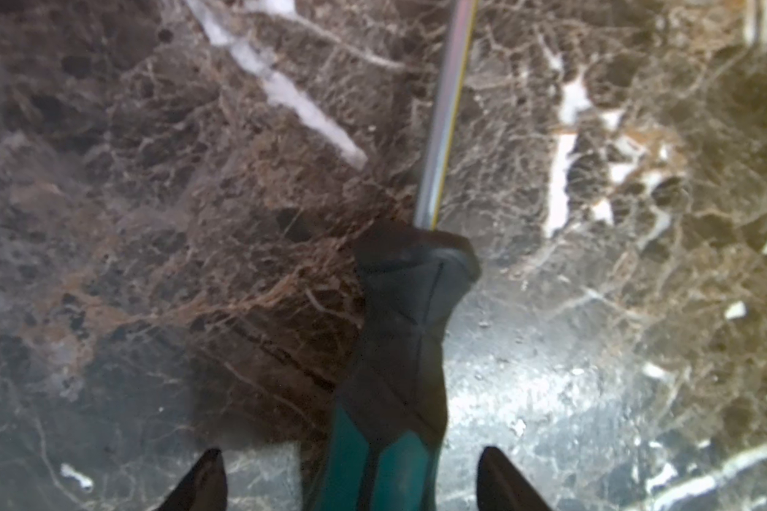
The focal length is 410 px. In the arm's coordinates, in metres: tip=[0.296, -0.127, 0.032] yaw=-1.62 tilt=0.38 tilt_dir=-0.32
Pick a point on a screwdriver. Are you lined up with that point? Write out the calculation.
Screwdriver: at (384, 388)
Spot straight below the gripper: (355, 472)
Offset right in the picture ≈ 0.005 m
Offset up in the picture ≈ 0.022 m
Picture right, in the arm's axes = (cos(yaw), sin(yaw)) = (cos(-1.62), sin(-1.62)) = (-0.049, -0.999)
Picture up, in the arm's axes = (-sin(yaw), cos(yaw)) = (0.999, -0.049)
Move = offset right × picture right + offset up × picture up = 0.005 × (-0.049, -0.999) + 0.022 × (0.999, -0.049) = (0.022, -0.006) m
Goal = tip + move = (0.296, -0.127) + (0.022, -0.006) = (0.318, -0.133) m
Distance to move = √(0.022² + (-0.006)²) = 0.023 m
Lined up (within 0.02 m)? 0.023 ≥ 0.02, so no
